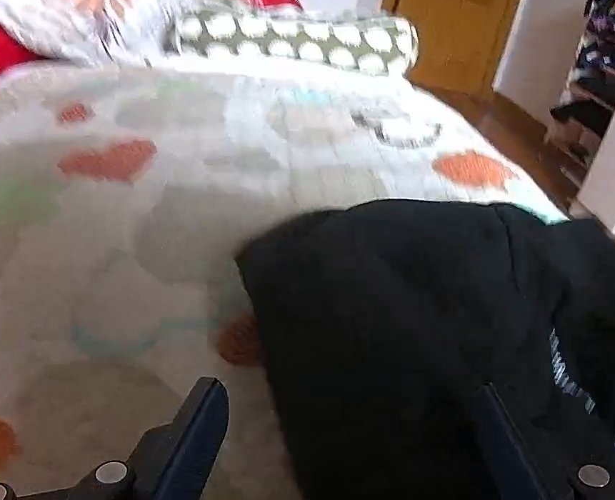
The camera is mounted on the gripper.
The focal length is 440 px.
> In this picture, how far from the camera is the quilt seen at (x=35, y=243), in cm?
26.0cm.
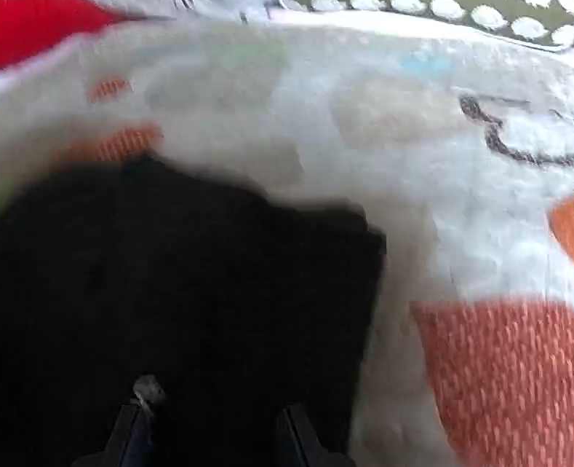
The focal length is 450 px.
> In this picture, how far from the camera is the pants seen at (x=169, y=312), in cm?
13.2cm.
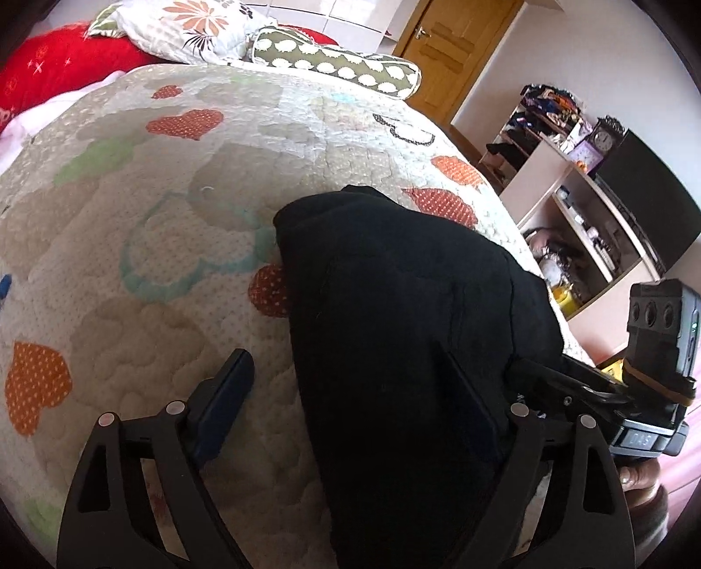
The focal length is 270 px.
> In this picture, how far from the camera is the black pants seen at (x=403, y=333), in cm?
10.8cm.
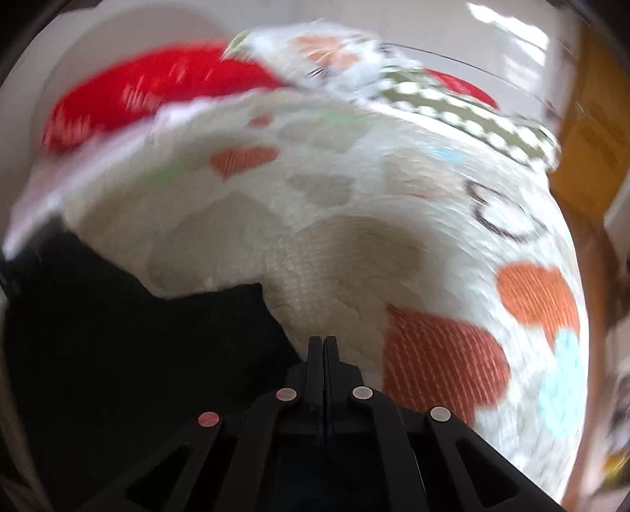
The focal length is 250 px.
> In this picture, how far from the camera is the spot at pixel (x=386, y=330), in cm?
13.2cm.
